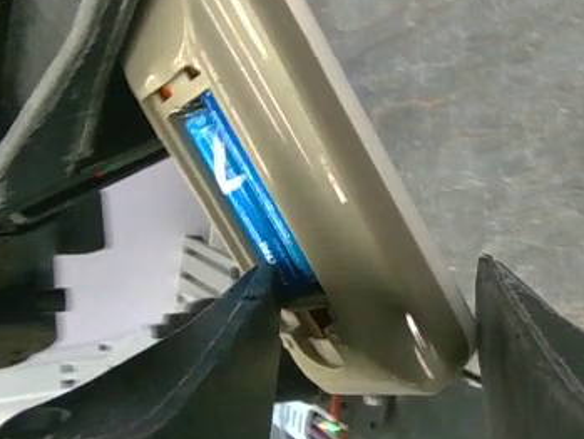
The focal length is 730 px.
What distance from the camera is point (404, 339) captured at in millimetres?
132

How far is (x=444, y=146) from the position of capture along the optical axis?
0.518 metres

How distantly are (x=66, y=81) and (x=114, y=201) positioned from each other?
2.342 feet

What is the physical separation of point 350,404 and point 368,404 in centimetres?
2.6

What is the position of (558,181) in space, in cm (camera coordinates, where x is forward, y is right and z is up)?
(43.0, 16.5, 2.3)

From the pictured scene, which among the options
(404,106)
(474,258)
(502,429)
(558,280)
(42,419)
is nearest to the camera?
(42,419)

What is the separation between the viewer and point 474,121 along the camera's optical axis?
494mm

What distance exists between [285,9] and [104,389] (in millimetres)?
67

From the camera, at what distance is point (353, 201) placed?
4.92 inches

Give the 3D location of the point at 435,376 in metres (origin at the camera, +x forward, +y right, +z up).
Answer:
(0.133, 0.027, -0.029)

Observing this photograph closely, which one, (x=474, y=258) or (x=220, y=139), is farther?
(x=474, y=258)

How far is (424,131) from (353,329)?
1.372 feet

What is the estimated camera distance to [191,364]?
0.308 feet

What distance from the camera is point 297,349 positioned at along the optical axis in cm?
15.4

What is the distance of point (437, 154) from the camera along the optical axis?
0.524 m

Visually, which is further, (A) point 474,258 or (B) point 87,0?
(A) point 474,258

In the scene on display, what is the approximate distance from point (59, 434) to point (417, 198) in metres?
0.489

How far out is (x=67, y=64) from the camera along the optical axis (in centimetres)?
13.8

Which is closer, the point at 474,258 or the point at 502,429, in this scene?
the point at 502,429

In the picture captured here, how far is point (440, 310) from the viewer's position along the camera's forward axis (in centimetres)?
12.9

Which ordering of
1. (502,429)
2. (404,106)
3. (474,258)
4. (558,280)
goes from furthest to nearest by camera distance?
(404,106) → (474,258) → (558,280) → (502,429)

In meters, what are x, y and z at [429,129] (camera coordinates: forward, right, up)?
(0.533, 0.104, 0.067)
